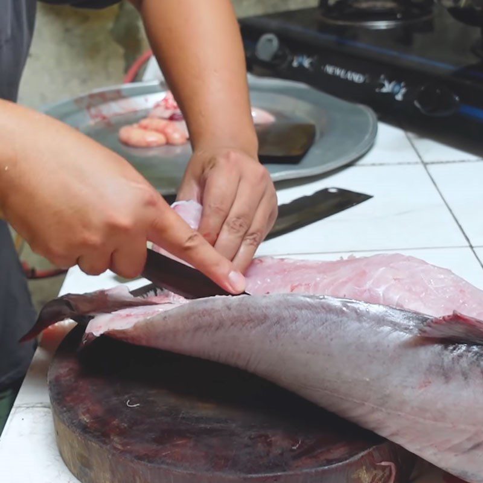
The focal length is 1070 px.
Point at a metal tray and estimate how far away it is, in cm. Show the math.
Location: (265, 95)
Opposite edges: (43, 109), (376, 131)
Size in pixels = √((376 - 43)² + (131 - 109)²) = 334 px
True size ≈ 45.0 cm
Depth = focal length · true size / size in pixels = 1070 · 45.0 / 334 = 144.2 cm
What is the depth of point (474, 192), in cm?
122.7
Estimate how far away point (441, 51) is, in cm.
143.9
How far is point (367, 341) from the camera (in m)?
0.83
